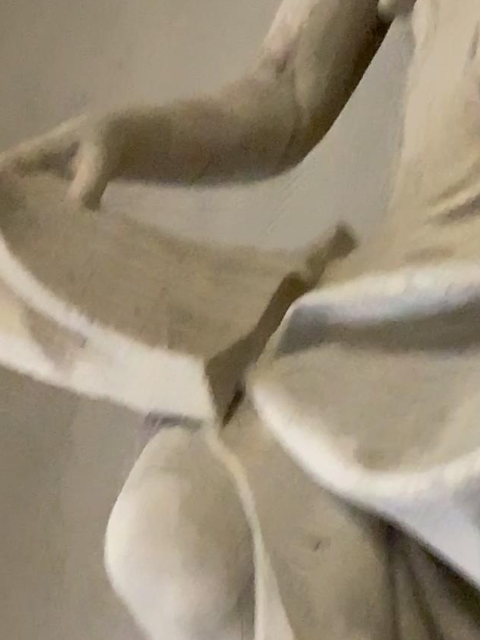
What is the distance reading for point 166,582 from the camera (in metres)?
1.33

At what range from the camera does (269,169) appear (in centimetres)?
217

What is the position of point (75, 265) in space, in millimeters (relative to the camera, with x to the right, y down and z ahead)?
(-211, -69, 1568)

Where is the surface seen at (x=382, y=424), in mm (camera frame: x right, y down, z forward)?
(141, 104, 1203)

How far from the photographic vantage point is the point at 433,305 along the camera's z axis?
126 cm

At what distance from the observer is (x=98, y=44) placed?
3.04 meters

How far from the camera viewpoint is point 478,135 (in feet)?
5.93

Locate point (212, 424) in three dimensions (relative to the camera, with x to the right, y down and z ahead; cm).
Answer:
(-3, 12, 138)

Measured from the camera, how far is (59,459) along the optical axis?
8.76ft

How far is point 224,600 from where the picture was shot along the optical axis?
1.32 metres

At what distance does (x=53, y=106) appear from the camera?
2968mm

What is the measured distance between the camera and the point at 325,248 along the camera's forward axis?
66.7 inches
